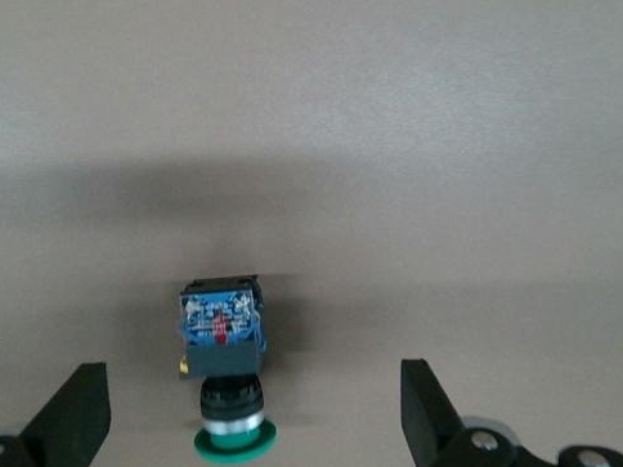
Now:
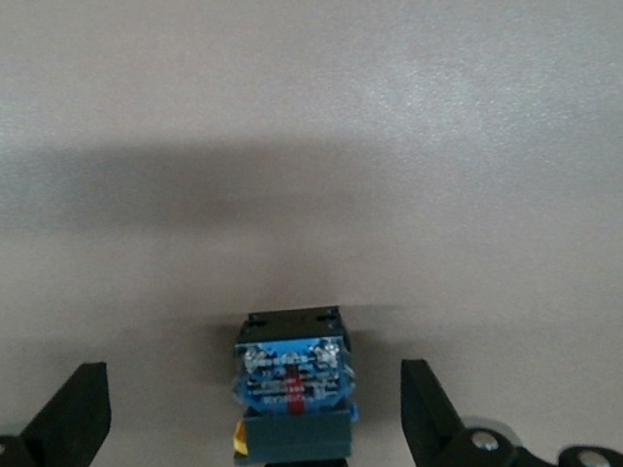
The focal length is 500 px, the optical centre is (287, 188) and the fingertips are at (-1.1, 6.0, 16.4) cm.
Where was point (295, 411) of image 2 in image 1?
[220, 341]
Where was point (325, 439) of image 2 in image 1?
[241, 360]
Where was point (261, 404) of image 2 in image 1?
[197, 337]
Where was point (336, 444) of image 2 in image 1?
[248, 364]
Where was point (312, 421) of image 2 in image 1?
[232, 348]
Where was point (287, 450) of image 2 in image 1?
[216, 368]
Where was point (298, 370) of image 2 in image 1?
[221, 313]
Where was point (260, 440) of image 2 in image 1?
[197, 362]
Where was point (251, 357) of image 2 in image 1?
[190, 304]
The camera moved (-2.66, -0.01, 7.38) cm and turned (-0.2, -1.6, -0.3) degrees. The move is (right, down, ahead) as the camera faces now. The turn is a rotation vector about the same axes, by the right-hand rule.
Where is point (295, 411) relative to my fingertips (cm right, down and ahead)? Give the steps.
Match in image 1: (220, 341)
Lens distortion: small
With the camera's turn undone = (220, 341) rotated by (0.2, 1.6, 0.3) degrees = (233, 338)
Disparity in y = 338 − 411 = -73 px
Pixels from centre = 338 − 188 = 150 px
Depth = (focal length × move down − pixels from centre × move ahead) ÷ disparity = (500 × (-0.01) − 150 × 7.38) ÷ (-73) = (-5 − 1107) ÷ (-73) = -1112 ÷ (-73) = 15.2 cm
Right of the camera = (x − centre x) × depth ÷ focal length = (295 − 287) × 15.2 ÷ 500 = 0.2 cm
Down from the camera = (y − centre y) × depth ÷ focal length = (411 − 188) × 15.2 ÷ 500 = 6.8 cm
From the fingertips = (right, down, depth) − fingertips = (0.2, 6.8, 15.2) − (-1.1, 6.0, 16.4) = (1.3, 0.8, -1.2) cm
If I closed now, would that point be between the fingertips? yes
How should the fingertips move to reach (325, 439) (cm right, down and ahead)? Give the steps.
Match in image 1: (241, 360)
Lens distortion: small
With the camera's turn undone = (241, 360) rotated by (0.2, 1.6, 0.3) degrees = (254, 357)
Disparity in y = 357 − 439 = -82 px
Pixels from centre = 357 − 188 = 169 px
Depth = (focal length × move down − pixels from centre × move ahead) ÷ disparity = (500 × (-0.01) − 169 × 7.38) ÷ (-82) = (-5 − 1247.22) ÷ (-82) = -1252.22 ÷ (-82) = 15.3 cm
Right of the camera = (x − centre x) × depth ÷ focal length = (325 − 287) × 15.3 ÷ 500 = 1.2 cm
Down from the camera = (y − centre y) × depth ÷ focal length = (439 − 188) × 15.3 ÷ 500 = 7.7 cm
From the fingertips = (right, down, depth) − fingertips = (1.2, 7.7, 15.3) − (-1.1, 6.0, 16.4) = (2.3, 1.7, -1.1) cm
If I closed now, would that point be between the fingertips? maybe
